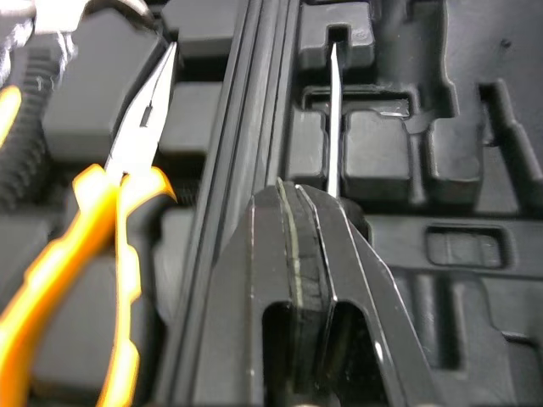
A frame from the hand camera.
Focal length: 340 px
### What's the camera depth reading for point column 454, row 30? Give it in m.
The estimated depth of point column 454, row 30 from the camera is 0.129 m.

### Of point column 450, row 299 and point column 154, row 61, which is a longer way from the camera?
In this photo, of point column 450, row 299 and point column 154, row 61, the more distant one is point column 154, row 61.

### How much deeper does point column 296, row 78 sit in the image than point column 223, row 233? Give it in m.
The camera's distance to point column 296, row 78 is greater than its distance to point column 223, row 233 by 0.035 m.

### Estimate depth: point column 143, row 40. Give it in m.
From the lens, point column 143, row 40 is about 0.142 m away.

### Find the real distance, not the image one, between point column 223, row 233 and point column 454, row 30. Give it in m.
Point column 223, row 233 and point column 454, row 30 are 0.121 m apart.

